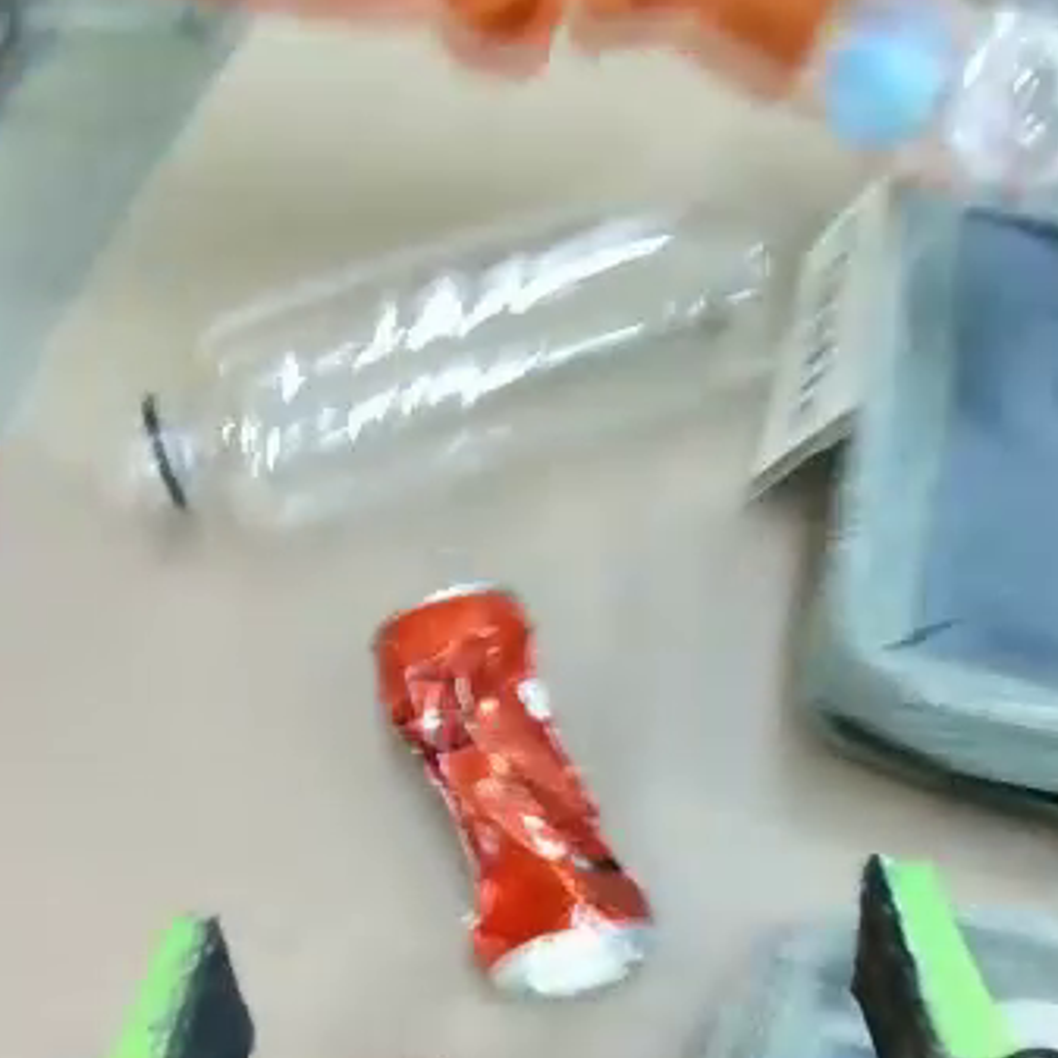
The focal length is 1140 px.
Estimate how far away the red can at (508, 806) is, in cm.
34.9
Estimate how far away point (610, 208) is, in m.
0.46
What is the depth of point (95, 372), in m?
0.46
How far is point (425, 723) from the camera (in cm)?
34.7
